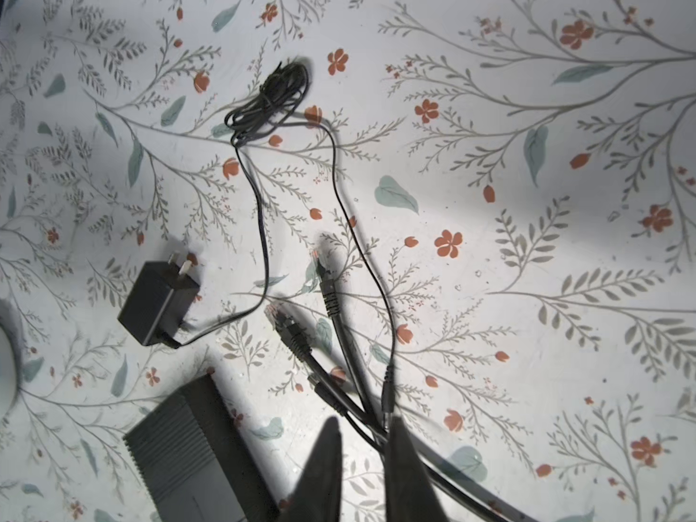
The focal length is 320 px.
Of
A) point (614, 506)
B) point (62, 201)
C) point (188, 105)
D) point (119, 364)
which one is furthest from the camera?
point (62, 201)

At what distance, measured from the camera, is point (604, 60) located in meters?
0.168

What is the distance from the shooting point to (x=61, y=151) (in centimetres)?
31.5

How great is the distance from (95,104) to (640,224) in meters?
0.426

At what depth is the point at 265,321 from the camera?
0.239 meters

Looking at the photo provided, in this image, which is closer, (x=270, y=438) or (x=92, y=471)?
(x=270, y=438)

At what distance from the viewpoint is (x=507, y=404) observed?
7.24 inches

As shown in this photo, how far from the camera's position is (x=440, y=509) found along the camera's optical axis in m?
0.064

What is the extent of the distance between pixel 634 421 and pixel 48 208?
0.479m

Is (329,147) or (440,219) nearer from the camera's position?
(440,219)

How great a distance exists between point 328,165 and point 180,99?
0.146m

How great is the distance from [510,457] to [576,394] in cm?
5.1

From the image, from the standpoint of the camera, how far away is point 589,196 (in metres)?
0.170

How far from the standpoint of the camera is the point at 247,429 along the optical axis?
24.4cm

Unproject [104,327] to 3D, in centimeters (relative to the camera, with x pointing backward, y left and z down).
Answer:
(-29.3, 21.0, 5.3)

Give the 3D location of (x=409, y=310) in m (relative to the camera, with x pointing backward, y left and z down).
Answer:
(-0.204, -0.040, 0.029)

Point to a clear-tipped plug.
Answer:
(320, 266)

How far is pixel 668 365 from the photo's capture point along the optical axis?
0.519 feet
